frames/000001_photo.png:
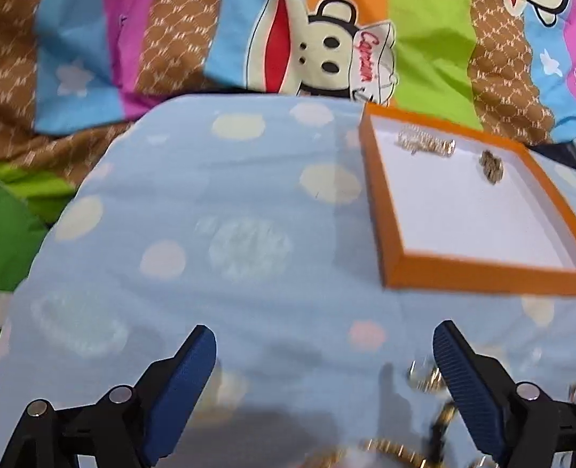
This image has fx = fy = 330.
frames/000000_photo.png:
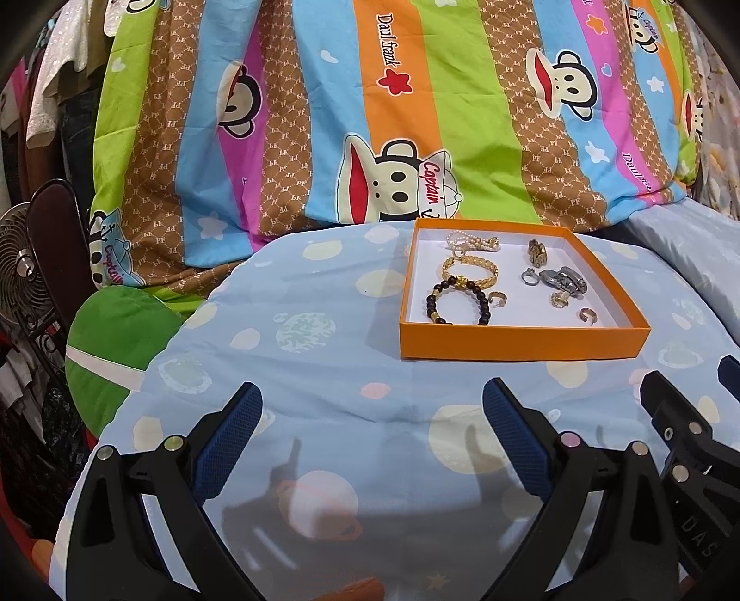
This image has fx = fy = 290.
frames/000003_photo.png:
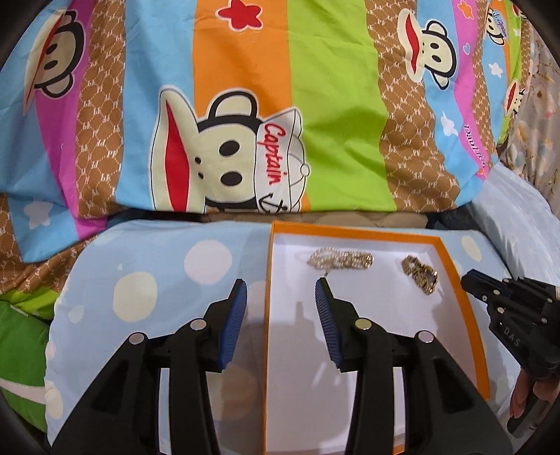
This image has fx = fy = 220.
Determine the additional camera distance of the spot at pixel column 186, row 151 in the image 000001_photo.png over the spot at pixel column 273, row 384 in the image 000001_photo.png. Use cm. 12.3 centimeters
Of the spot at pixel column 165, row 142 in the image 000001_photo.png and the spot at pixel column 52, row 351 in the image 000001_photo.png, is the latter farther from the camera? no
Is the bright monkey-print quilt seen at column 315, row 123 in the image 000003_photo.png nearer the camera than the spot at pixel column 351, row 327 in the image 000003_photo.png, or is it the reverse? the spot at pixel column 351, row 327 in the image 000003_photo.png
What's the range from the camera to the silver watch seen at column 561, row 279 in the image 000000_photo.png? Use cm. 24.2 centimeters
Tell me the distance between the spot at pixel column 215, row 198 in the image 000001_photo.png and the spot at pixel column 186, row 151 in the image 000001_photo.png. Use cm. 7.0 centimeters
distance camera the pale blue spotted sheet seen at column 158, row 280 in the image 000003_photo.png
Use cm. 17.5 centimeters
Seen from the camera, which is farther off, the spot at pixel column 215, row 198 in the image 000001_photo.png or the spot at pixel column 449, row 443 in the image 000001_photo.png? the spot at pixel column 215, row 198 in the image 000001_photo.png
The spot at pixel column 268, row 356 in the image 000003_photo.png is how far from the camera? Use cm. 14.2 centimeters
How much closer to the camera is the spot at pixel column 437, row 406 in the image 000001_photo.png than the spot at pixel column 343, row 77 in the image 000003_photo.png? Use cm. 10.5 centimeters
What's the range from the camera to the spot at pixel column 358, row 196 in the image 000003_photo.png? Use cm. 30.4 centimeters
